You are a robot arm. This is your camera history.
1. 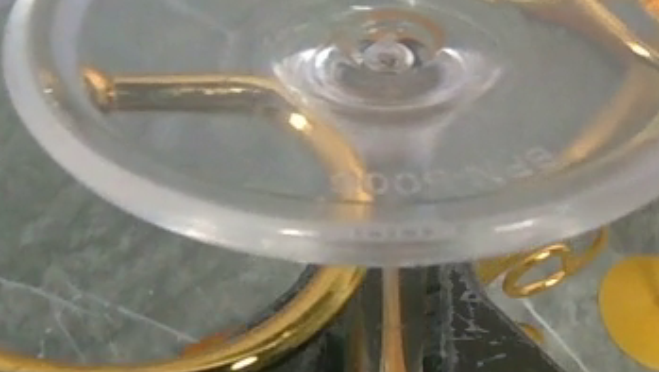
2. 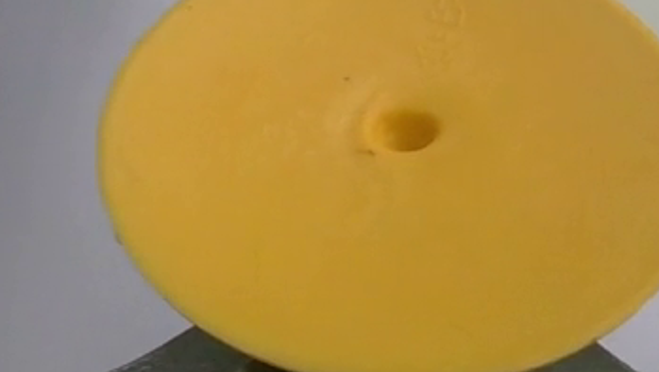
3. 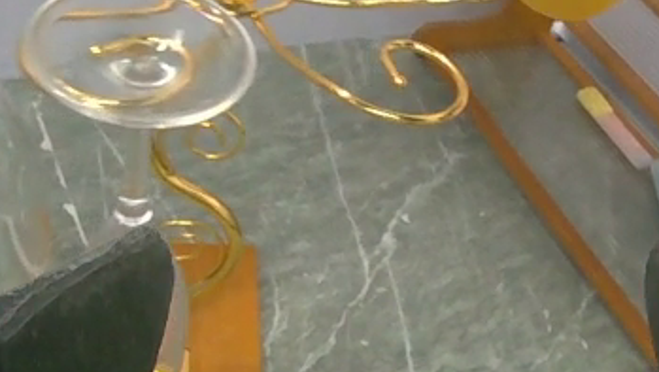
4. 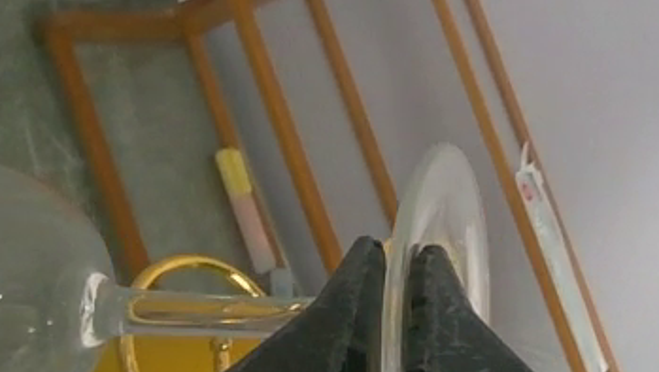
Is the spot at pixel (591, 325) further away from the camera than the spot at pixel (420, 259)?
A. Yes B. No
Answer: A. Yes
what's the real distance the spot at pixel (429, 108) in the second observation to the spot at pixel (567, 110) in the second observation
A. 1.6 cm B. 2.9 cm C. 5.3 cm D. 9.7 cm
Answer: A. 1.6 cm
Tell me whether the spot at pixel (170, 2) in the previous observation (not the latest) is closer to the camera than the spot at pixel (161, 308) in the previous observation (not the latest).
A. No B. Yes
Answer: A. No
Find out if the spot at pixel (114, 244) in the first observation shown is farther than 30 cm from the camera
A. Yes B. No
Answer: A. Yes
